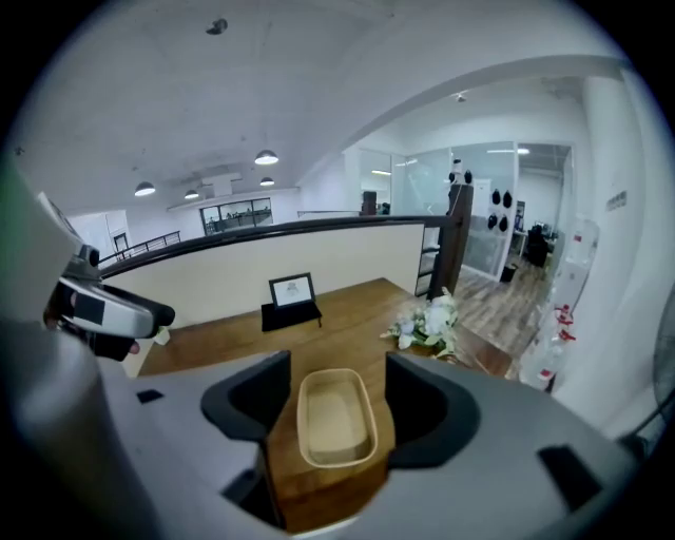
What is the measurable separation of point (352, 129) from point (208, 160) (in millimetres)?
4354

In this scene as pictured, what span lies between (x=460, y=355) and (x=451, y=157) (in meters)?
3.580

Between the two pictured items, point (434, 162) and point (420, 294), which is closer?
point (420, 294)

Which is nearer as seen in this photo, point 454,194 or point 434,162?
point 454,194

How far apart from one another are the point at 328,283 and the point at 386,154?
3.936m

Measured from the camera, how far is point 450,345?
0.315 m

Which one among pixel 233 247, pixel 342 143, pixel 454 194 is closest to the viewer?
pixel 233 247

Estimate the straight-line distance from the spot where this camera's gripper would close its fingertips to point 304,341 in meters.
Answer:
0.347

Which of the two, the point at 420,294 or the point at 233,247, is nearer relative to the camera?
the point at 233,247

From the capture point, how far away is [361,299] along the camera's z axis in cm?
59.2

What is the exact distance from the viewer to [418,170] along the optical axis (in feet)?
9.802

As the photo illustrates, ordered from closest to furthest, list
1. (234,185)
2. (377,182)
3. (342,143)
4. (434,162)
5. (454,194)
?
(454,194) < (342,143) < (434,162) < (377,182) < (234,185)

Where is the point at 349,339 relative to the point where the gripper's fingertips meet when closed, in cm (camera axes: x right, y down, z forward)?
(3.5, 12.6, 31.1)

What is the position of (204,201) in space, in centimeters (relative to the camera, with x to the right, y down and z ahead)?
(-475.6, -252.6, 433.1)

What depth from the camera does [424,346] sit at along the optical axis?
35.9 cm

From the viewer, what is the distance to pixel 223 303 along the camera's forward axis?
488 mm

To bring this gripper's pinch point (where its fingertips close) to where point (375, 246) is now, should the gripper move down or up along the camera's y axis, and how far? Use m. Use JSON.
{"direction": "up", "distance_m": 0.172}

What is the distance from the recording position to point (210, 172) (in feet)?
12.610

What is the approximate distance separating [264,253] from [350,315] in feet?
1.161

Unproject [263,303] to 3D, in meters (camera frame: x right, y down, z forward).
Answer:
(-0.282, 0.110, 0.552)

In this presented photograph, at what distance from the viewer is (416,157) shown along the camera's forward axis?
291.4 cm

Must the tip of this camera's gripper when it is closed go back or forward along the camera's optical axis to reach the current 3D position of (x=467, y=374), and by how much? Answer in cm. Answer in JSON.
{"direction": "back", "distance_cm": 5.8}

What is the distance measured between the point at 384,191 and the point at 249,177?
15.104 feet

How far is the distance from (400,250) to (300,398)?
713mm

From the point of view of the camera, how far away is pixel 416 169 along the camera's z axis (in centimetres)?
302.7

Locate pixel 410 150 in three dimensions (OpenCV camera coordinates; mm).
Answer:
(1601, -2769, 2870)

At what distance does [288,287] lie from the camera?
1.795 feet
